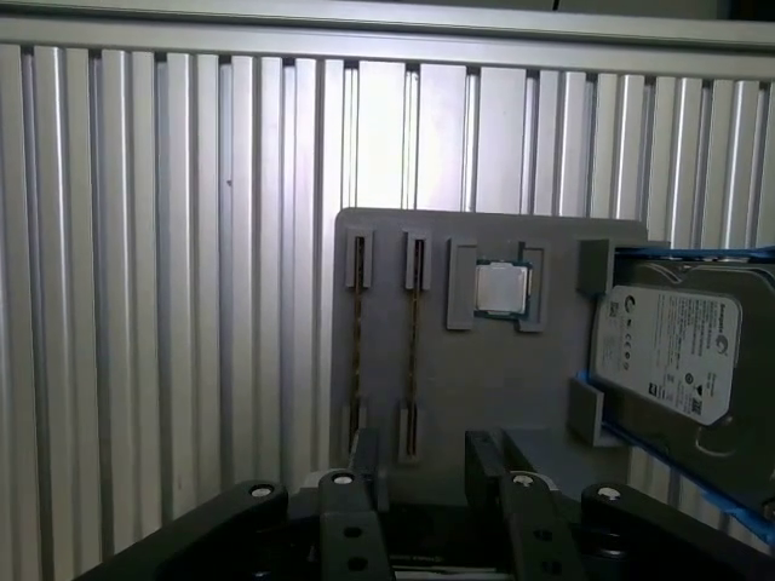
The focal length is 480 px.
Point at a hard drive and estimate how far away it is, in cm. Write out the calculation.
Pixel: (684, 327)
Edges: (682, 259), (682, 470)
Apparent size = 470 − 259 = 211 px
Real size ≈ 10.2 cm
Distance from the camera = focal length × real size / apparent size = 480 × 10.2 / 211 = 23.2 cm
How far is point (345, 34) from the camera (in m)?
0.301
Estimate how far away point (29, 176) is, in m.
0.300
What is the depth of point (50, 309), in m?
0.307
